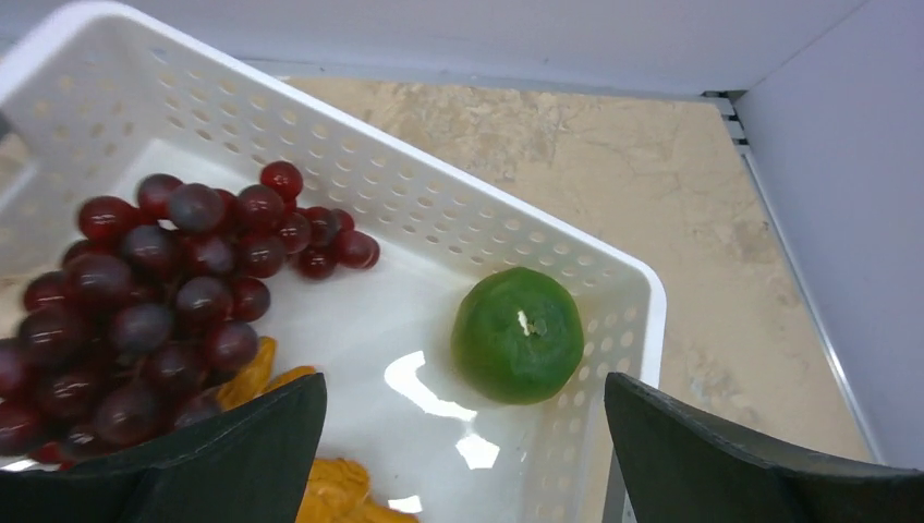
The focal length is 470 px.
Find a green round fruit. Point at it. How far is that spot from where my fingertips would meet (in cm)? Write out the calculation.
Where the fingertips would meet: pixel (462, 384), depth ≈ 14.6 cm
Green round fruit: pixel (518, 336), depth ≈ 23.7 cm
Forward = object depth - fingertip depth = 23.7 - 14.6 = 9.1 cm
Right of the fingertips ≈ 2.6 cm
Down from the fingertips ≈ -0.2 cm
Straight-line distance = √(forward² + right² + down²) = √(9.1² + 2.6² + (-0.2)²) = 9.5 cm
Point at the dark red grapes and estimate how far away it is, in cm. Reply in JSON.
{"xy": [163, 294], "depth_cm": 18.0}
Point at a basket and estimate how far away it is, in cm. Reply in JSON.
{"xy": [436, 192], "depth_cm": 23.8}
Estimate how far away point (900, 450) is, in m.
0.410
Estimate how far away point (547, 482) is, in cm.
24.9
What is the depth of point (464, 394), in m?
0.272
